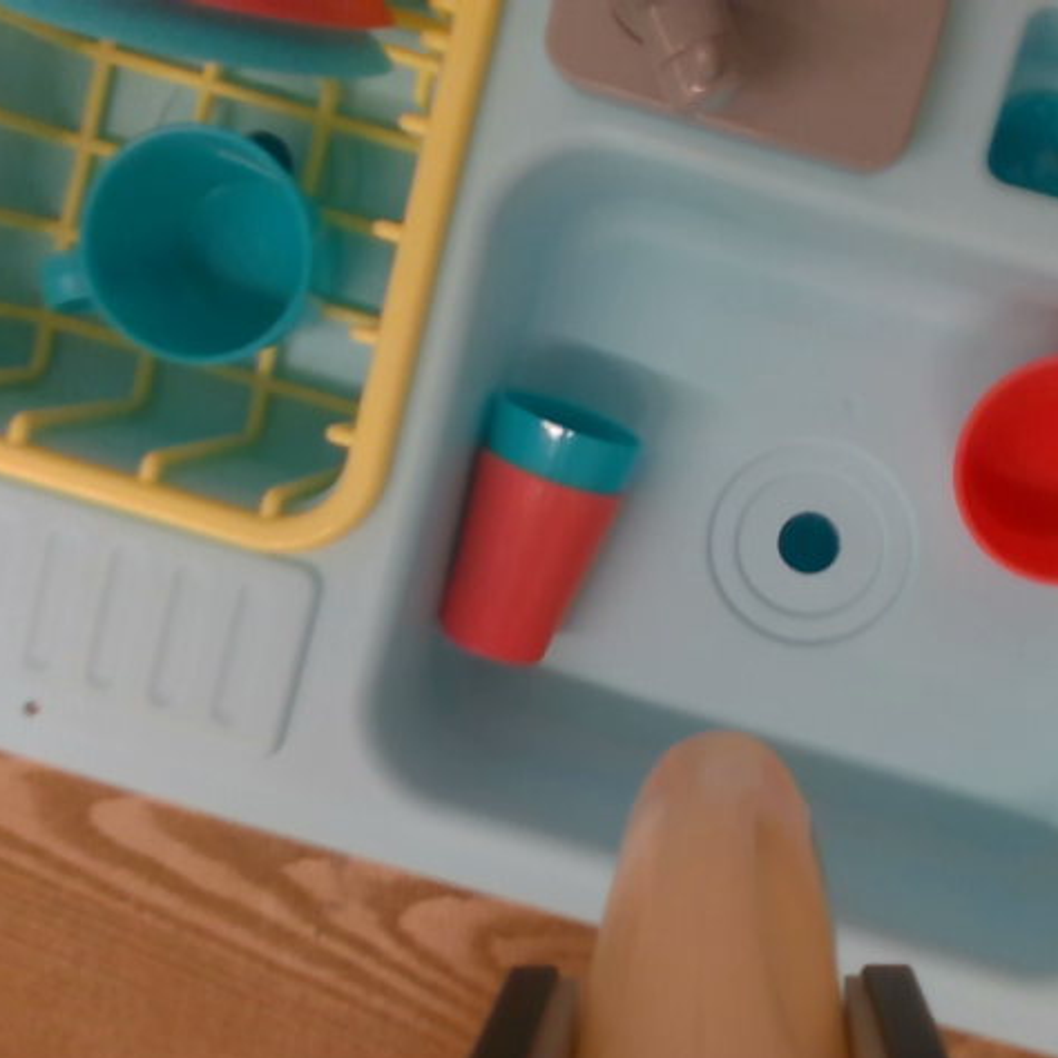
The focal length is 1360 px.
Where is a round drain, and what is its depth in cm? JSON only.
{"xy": [811, 534], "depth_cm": 39.5}
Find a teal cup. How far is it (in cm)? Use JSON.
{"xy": [197, 251], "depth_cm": 38.0}
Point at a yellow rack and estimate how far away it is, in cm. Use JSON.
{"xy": [59, 440], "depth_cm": 34.4}
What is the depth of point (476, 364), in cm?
34.8
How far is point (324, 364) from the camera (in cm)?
39.2
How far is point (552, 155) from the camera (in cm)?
32.2
